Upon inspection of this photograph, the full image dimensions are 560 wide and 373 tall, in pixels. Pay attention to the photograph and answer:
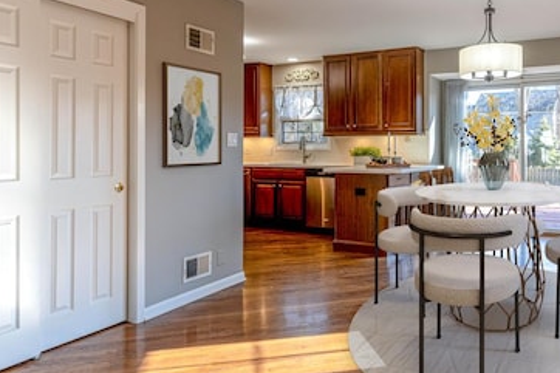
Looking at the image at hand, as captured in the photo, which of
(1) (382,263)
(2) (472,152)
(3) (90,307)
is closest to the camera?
(3) (90,307)

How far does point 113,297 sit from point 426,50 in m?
4.40

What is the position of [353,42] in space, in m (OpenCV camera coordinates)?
(0.87, -1.70, 5.42)

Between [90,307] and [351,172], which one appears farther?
[351,172]

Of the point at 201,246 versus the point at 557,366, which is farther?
the point at 201,246

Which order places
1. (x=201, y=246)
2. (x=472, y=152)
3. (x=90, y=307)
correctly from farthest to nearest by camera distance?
(x=472, y=152)
(x=201, y=246)
(x=90, y=307)

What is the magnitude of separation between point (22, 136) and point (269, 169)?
13.2ft

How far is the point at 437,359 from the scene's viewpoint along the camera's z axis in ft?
8.36

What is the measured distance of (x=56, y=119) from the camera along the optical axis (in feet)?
9.70

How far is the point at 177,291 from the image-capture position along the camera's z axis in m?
3.70

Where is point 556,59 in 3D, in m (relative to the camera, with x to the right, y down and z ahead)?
(3.05, -1.40, 4.76)

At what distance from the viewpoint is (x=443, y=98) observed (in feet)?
19.9

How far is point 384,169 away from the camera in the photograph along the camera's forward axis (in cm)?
498

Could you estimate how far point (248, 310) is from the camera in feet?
11.7

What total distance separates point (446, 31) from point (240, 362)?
151 inches

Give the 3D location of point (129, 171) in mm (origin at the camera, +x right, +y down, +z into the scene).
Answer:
(-970, -115, 3354)

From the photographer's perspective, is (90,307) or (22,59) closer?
(22,59)

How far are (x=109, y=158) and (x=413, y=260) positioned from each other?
3.00 meters

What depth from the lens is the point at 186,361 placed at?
2.81 m

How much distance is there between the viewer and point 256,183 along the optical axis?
674 cm

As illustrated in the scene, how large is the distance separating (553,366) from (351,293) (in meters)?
1.65

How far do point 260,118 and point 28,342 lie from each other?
15.4ft

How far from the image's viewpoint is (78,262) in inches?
124
